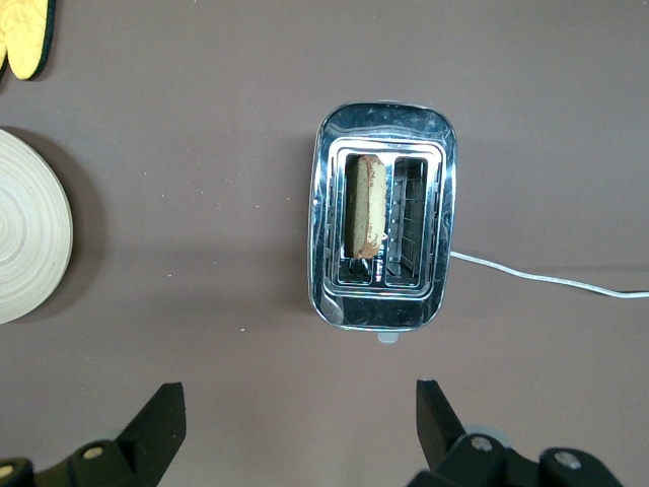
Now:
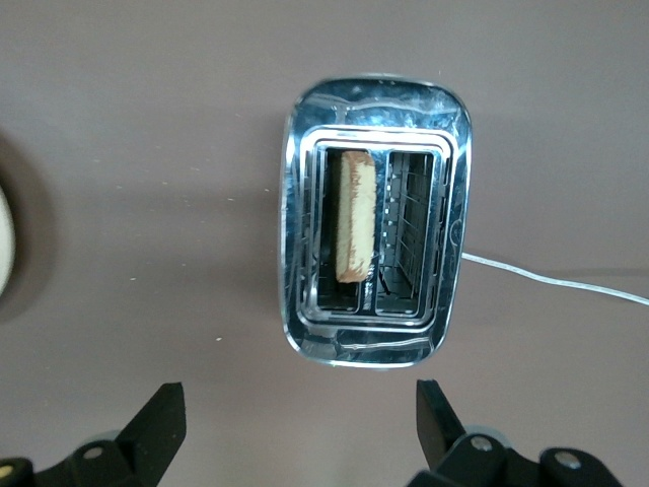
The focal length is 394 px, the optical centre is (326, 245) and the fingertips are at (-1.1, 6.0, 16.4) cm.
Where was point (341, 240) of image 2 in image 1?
[359, 224]
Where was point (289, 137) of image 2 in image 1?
[319, 145]
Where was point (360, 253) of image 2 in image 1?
[375, 229]
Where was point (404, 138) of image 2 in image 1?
[405, 147]
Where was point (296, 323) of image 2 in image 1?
[321, 293]
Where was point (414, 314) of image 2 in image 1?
[415, 285]
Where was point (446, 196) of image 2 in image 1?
[438, 191]
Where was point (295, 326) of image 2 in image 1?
[320, 295]
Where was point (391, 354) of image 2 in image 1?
[398, 319]
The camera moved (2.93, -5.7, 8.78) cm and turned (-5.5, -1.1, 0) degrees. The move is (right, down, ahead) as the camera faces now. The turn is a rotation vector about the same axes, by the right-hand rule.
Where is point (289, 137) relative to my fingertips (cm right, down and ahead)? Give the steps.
In image 1: (319, 145)
Lens distortion: small
Corrected for the turn = (319, 145) rotated by (5.5, 1.1, 0) degrees = (326, 104)
Disparity in x = 326 − 289 = 37 px
Pixels from centre = 326 − 326 = 0 px
Depth = (focal length × move right − pixels from centre × move ahead) ÷ disparity = (394 × 2.93 − 0 × 8.78) ÷ 37 = (1154.42 − 0) ÷ 37 = 1154.42 ÷ 37 = 31.2 cm
Right of the camera = (x − centre x) × depth ÷ focal length = (289 − 326) × 31.2 ÷ 394 = -2.9 cm
Down from the camera = (y − centre y) × depth ÷ focal length = (137 − 245) × 31.2 ÷ 394 = -8.6 cm
Offset = (right, down, depth) − fingertips = (-2.9, -8.6, 31.2) − (-1.1, 6.0, 16.4) = (-1.8, -14.6, 14.8) cm
Between the fingers? no
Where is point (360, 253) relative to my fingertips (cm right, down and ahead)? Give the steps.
In image 1: (375, 229)
Lens distortion: small
Corrected for the turn = (375, 229) rotated by (5.5, 1.1, 0) degrees = (383, 191)
Disparity in y = 191 − 253 = -62 px
Pixels from centre = 191 − 245 = -54 px
Depth = (focal length × move down − pixels from centre × move ahead) ÷ disparity = (394 × (-5.7) − (-54) × 8.78) ÷ (-62) = (-2245.8 − (-474.12)) ÷ (-62) = -1771.68 ÷ (-62) = 28.6 cm
Right of the camera = (x − centre x) × depth ÷ focal length = (360 − 326) × 28.6 ÷ 394 = 2.5 cm
Down from the camera = (y − centre y) × depth ÷ focal length = (253 − 245) × 28.6 ÷ 394 = 0.6 cm
Offset = (right, down, depth) − fingertips = (2.5, 0.6, 28.6) − (-1.1, 6.0, 16.4) = (3.6, -5.4, 12.2) cm
Between the fingers? no
